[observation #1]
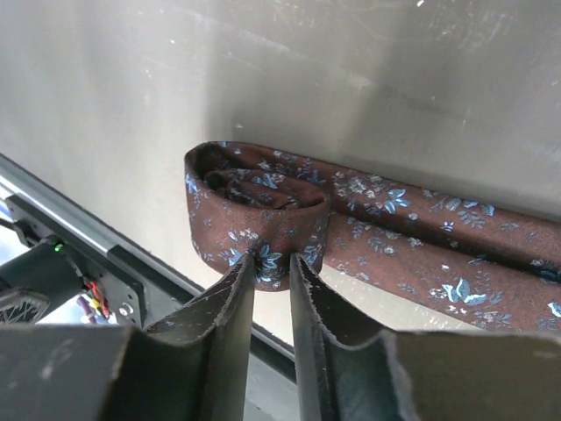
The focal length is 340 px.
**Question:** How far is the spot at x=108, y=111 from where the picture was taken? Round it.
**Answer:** Approx. 0.22 m.

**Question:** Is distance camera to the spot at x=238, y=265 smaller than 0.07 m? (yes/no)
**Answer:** No.

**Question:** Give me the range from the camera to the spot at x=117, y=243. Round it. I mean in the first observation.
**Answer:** Approx. 0.32 m.

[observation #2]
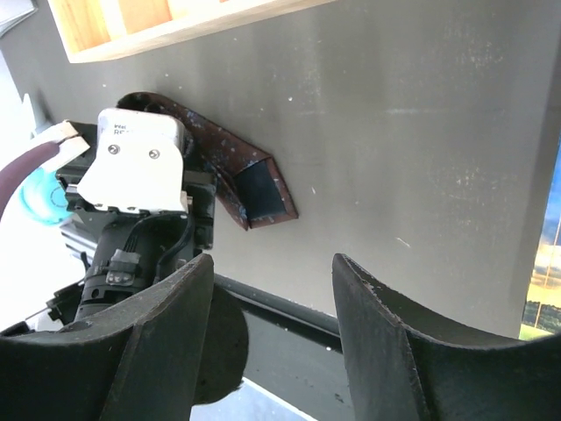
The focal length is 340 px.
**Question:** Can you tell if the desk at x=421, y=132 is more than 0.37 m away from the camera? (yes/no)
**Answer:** No.

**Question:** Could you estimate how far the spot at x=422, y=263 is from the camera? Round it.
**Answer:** Approx. 0.24 m.

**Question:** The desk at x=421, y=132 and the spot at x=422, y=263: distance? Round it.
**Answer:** Approx. 0.09 m.

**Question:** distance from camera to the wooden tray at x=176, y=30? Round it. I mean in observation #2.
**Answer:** Approx. 0.23 m.

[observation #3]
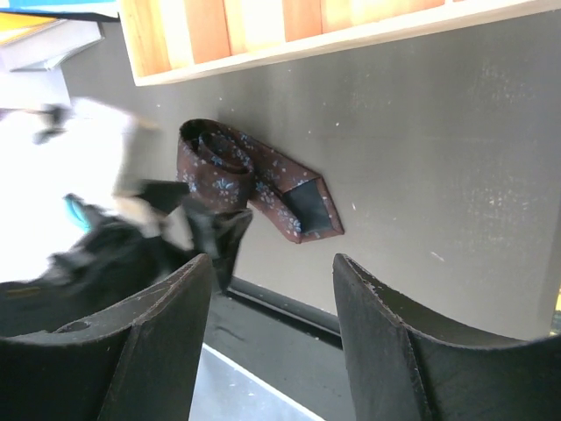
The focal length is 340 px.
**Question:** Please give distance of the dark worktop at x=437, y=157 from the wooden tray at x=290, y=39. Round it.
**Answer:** Approx. 0.13 m.

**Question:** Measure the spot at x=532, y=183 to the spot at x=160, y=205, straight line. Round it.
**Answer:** Approx. 0.28 m.

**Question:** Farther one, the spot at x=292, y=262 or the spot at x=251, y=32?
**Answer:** The spot at x=292, y=262.

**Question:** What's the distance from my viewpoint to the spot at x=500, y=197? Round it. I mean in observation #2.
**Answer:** Approx. 0.19 m.

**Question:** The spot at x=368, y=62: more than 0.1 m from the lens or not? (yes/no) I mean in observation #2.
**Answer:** Yes.

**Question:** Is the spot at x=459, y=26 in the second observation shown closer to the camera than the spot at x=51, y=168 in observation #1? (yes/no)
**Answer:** Yes.

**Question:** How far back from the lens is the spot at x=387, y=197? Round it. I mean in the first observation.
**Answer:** Approx. 0.14 m.

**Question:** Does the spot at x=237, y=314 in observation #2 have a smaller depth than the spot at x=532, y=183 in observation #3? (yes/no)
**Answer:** Yes.

